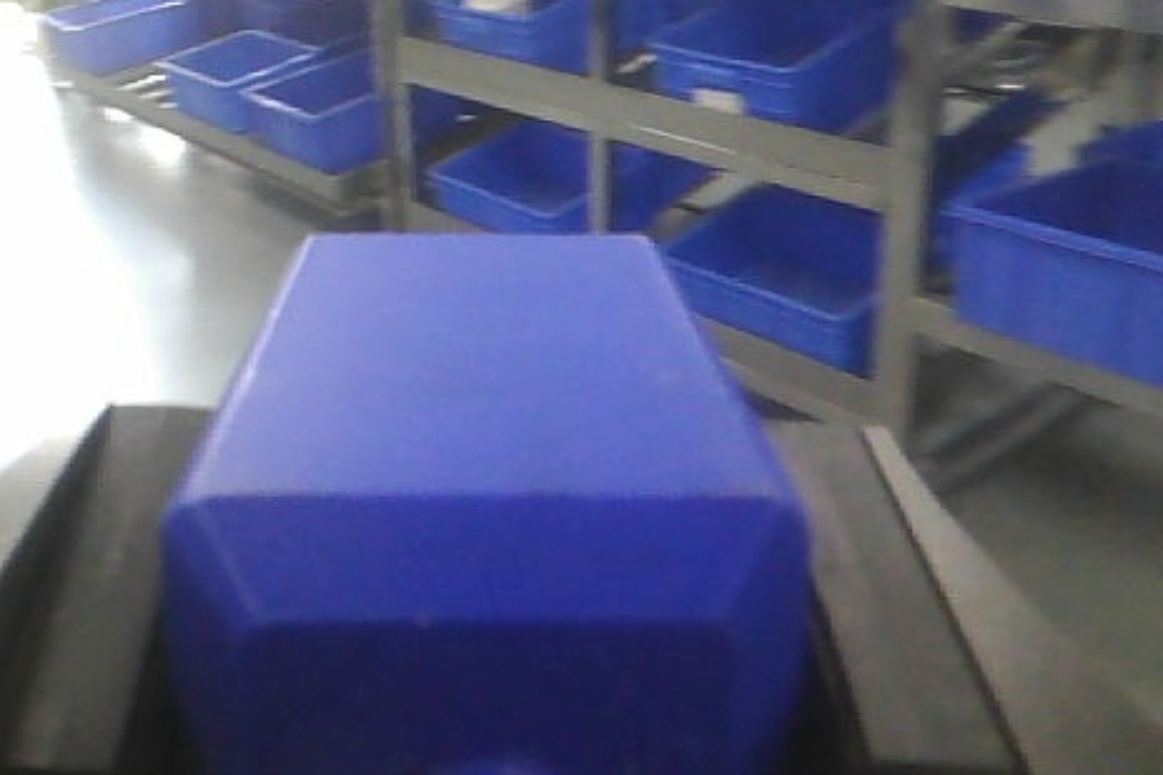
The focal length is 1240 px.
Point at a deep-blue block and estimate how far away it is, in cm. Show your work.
Position in the image: (487, 527)
Edge pixels: (166, 563), (805, 563)
Apparent size = 805 − 166 = 639 px
Actual size ≈ 4.1 cm
Distance from the camera = focal length × actual size / apparent size = 1240 × 4.1 / 639 = 8.0 cm
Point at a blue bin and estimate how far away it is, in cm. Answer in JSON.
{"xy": [1139, 269], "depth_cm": 154.5}
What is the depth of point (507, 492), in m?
0.079
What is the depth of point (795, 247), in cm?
221.3
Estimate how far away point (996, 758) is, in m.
0.071
